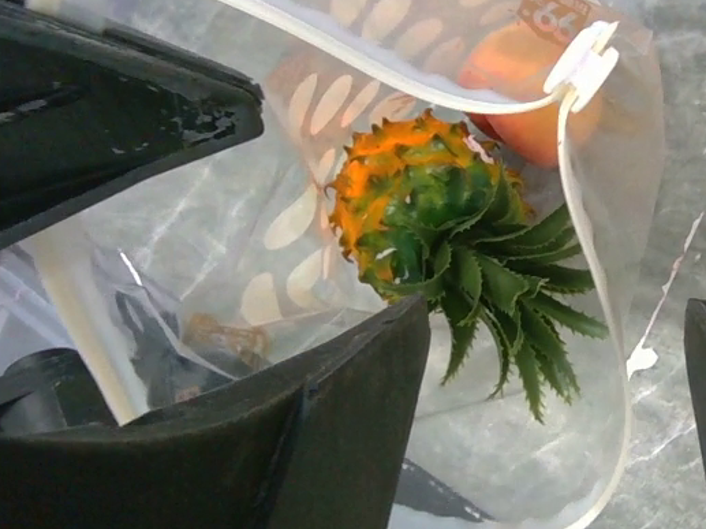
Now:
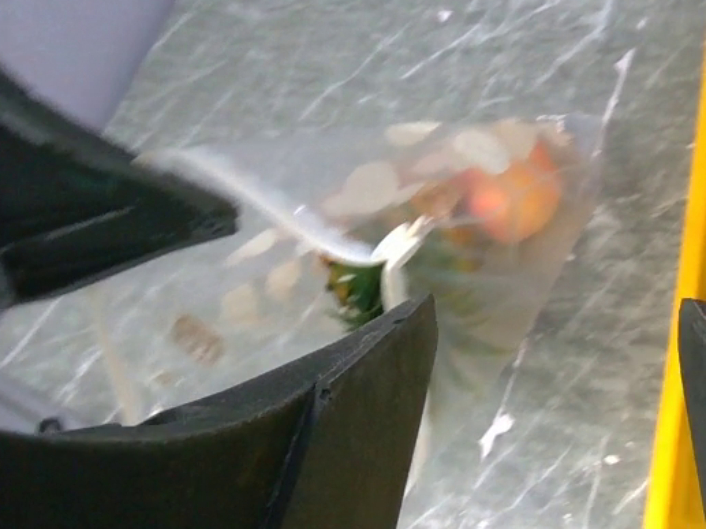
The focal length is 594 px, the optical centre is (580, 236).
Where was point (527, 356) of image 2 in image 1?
[680, 279]
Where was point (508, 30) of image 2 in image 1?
out of view
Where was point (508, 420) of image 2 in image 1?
[649, 356]
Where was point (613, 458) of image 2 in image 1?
out of view
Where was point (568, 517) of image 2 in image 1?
out of view
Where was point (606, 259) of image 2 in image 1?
out of view
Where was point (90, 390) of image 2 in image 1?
[168, 257]
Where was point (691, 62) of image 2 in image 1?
out of view
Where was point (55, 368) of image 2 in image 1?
[130, 228]
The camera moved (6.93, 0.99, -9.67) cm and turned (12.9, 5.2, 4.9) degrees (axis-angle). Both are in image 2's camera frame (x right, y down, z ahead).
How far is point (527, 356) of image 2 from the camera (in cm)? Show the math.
Same point in image 1: (680, 279)
Lens distortion: small
Corrected for the turn = (680, 279) rotated by (-12.9, -5.2, -4.9) degrees = (637, 410)
Disparity in x = 637 - 527 = 110 px
Pixels from centre = 637 - 580 = 57 px
Depth = (focal length × move right - pixels from centre × move ahead) / disparity = (594 × 6.93 - 57 × (-9.67)) / 110 = (4116.42 - (-551.19)) / 110 = 4667.61 / 110 = 42.4 cm
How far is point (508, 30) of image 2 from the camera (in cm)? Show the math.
Same point in image 1: out of view, so can't triangulate
Depth by eye ≈ 50.7 cm
